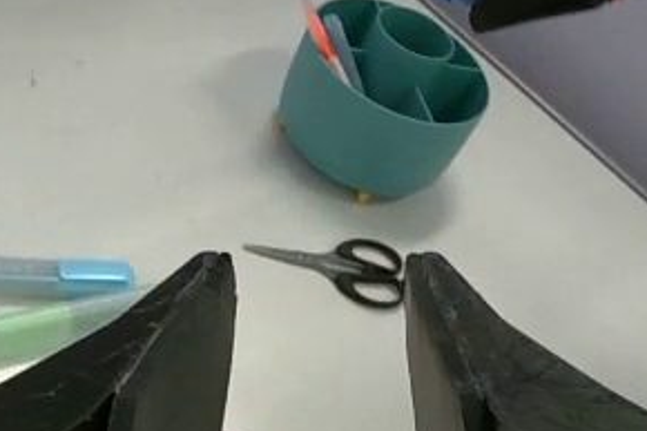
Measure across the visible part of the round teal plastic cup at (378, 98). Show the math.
Physical span ≈ 14.7 cm
Edges: (329, 178), (428, 18)
Span in the image = sqrt((428 - 329)^2 + (178 - 18)^2) = 188 px
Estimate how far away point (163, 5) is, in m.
0.749
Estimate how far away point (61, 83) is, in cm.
62.9
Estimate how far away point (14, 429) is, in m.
0.074
